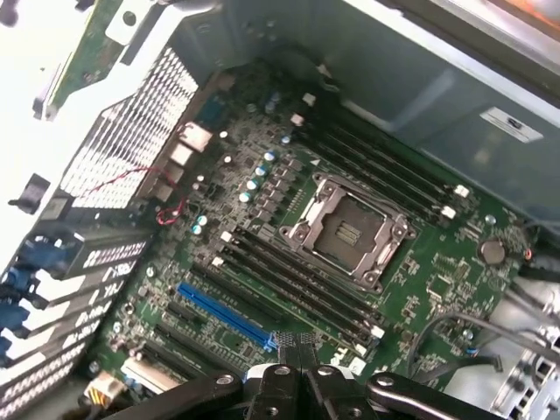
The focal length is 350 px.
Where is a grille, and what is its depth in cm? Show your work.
Position in the image: (125, 140)
Endpoints: (85, 207), (176, 55)
Size in pixels = sqrt((176 - 85)**2 + (207 - 55)**2) = 177 px
Actual size ~ 11.3 cm
Distance from the camera = focal length * actual size / size in pixels = 350 * 11.3 / 177 = 22.3 cm
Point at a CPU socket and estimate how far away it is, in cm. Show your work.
Position in the image: (348, 231)
Endpoints: (306, 206), (391, 256)
Size in pixels = sqrt((391 - 306)**2 + (256 - 206)**2) = 99 px
Actual size ~ 8.5 cm
Distance from the camera = focal length * actual size / size in pixels = 350 * 8.5 / 99 = 30.1 cm
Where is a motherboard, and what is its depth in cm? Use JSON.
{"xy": [318, 227], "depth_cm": 29.4}
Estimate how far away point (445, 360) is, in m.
0.295
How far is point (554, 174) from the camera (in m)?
0.211
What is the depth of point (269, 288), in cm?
30.2
